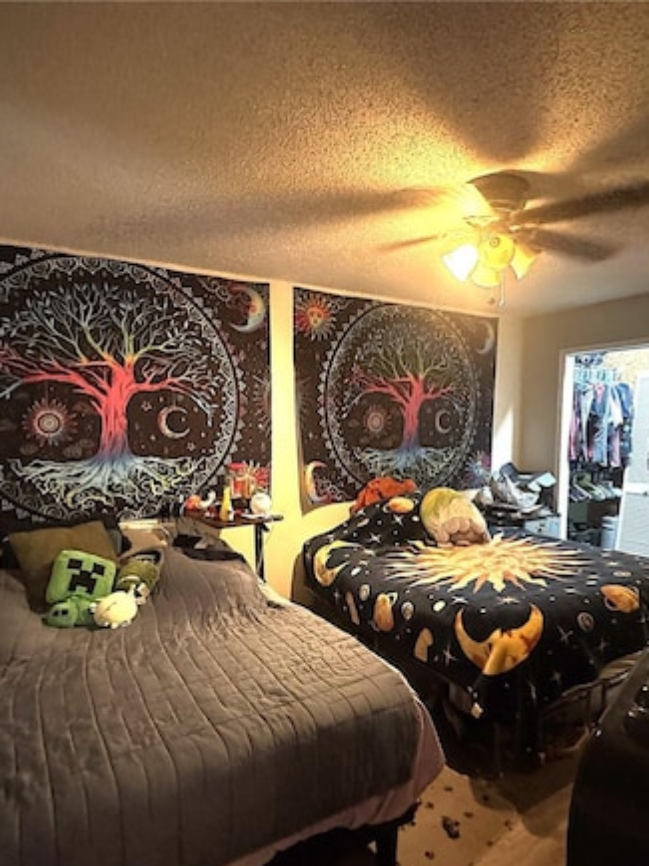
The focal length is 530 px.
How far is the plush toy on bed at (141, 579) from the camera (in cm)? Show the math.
Edge pixels: (140, 551), (140, 604)
Real size ≈ 24.4 cm
Size in pixels = 604 − 551 = 53 px
Distance = focal length × real size / size in pixels = 530 × 24.4 / 53 = 244.0 cm
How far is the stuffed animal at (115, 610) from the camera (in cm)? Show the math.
Edge pixels: (91, 610), (138, 610)
Real size ≈ 19.2 cm
Size in pixels = 138 − 91 = 47 px
Distance = focal length × real size / size in pixels = 530 × 19.2 / 47 = 216.5 cm
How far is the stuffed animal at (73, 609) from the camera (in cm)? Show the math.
Edge pixels: (44, 616), (92, 616)
Real size ≈ 19.3 cm
Size in pixels = 92 − 44 = 48 px
Distance = focal length × real size / size in pixels = 530 × 19.3 / 48 = 213.1 cm
